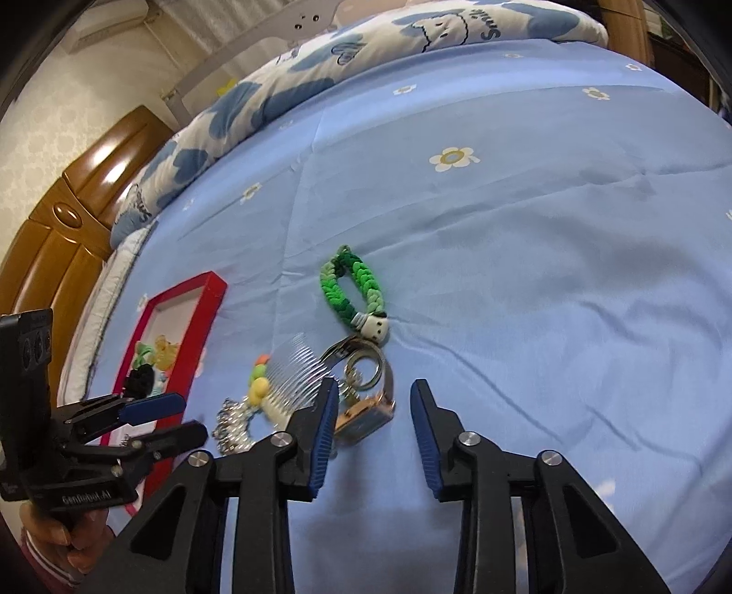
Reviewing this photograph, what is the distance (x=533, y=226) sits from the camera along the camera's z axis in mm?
168

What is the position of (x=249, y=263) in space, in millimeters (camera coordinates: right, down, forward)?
(-137, -57, 291)

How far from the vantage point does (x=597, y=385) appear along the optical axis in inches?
4.11

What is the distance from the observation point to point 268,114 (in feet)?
2.031

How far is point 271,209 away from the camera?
1.096 ft

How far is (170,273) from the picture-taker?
41.2 centimetres

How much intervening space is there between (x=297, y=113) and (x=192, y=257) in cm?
49.2

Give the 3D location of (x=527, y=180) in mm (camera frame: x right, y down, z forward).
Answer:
(129, -112, 191)

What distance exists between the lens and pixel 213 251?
35.8 centimetres

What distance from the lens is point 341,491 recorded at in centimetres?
13.3

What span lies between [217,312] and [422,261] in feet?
0.722

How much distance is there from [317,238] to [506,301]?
0.180 metres

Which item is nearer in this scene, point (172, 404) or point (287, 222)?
point (172, 404)

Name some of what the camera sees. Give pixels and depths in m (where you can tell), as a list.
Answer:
- rose-gold watch (366,413): 0.135 m
- green braided bracelet (352,292)
- blue-patterned pillow (320,68)

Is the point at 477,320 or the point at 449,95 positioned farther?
the point at 449,95

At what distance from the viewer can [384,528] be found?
113 millimetres

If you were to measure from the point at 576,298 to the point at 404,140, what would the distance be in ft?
0.890

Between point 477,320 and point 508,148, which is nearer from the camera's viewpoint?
point 477,320
